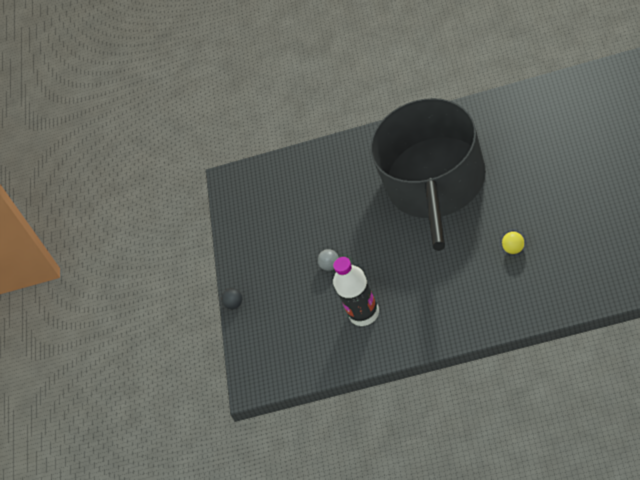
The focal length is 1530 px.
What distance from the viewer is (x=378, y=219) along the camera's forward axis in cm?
289.9

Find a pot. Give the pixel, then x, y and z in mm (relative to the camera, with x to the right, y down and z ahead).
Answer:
(426, 154), at (206, -165, 2955)

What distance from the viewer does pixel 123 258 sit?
13.798ft

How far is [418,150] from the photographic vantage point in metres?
2.967

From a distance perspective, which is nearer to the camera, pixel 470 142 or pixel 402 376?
pixel 402 376

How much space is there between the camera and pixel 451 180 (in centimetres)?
278.9

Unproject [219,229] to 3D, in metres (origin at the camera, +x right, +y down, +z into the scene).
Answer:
(-0.197, -0.021, 2.992)

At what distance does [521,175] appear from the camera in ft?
9.410

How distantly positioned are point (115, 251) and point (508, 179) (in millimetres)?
1646

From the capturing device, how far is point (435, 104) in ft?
9.495

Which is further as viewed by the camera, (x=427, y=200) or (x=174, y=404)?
(x=174, y=404)

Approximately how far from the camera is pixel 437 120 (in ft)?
9.615

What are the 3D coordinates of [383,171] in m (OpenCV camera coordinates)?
(0.117, -0.126, 2.813)

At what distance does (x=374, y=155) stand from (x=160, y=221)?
1491 millimetres

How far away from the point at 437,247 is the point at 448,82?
1.671 metres

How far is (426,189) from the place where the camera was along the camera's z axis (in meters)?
2.762

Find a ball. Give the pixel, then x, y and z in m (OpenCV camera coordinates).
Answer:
[513,242], at (0.347, 0.004, 2.739)

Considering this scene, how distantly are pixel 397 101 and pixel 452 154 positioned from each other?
1.350 m

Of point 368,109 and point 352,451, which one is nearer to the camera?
point 352,451
